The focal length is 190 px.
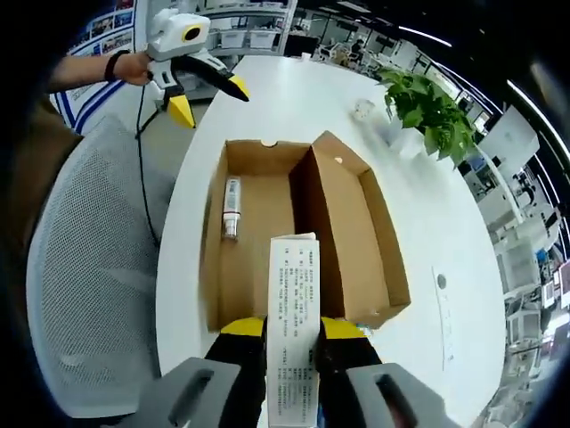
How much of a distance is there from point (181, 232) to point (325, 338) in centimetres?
29.6

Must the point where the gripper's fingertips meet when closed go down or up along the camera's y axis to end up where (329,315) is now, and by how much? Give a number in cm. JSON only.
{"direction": "down", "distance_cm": 5.4}

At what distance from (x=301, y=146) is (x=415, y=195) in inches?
14.68

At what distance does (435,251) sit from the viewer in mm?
383

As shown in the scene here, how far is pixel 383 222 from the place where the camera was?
1.097ft

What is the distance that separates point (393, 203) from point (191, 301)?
0.47 m

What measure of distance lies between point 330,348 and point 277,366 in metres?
0.03

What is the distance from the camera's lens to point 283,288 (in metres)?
0.09

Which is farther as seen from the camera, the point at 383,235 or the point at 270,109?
the point at 270,109

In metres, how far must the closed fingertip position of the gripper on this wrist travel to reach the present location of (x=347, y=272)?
0.11

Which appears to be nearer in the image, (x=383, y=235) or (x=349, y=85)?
(x=383, y=235)

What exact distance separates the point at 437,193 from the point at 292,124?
536mm

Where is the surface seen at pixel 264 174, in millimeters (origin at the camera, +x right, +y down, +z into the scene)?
(-58, -110, 359)

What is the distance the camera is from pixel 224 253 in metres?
0.28

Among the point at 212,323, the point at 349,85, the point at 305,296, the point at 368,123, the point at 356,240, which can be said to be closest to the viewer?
the point at 305,296

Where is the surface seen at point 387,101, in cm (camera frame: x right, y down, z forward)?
(35.0, -47.6, 51.0)

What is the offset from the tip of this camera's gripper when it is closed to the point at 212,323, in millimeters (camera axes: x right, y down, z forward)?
(-100, 47, 47)

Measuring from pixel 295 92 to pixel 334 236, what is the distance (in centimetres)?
67.5

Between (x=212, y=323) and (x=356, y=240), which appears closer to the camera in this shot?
(x=212, y=323)

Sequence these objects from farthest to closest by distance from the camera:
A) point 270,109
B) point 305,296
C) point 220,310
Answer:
point 270,109 → point 220,310 → point 305,296

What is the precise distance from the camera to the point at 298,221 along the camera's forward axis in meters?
0.33

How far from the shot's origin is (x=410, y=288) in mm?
321

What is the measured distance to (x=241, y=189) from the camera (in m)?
0.34

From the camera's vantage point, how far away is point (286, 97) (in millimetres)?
567

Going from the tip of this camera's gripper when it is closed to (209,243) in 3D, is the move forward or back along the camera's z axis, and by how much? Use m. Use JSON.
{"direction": "forward", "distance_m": 0.083}

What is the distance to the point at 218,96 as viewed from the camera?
0.51 metres

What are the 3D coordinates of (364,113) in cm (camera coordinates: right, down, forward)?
(26.2, -42.6, 55.8)
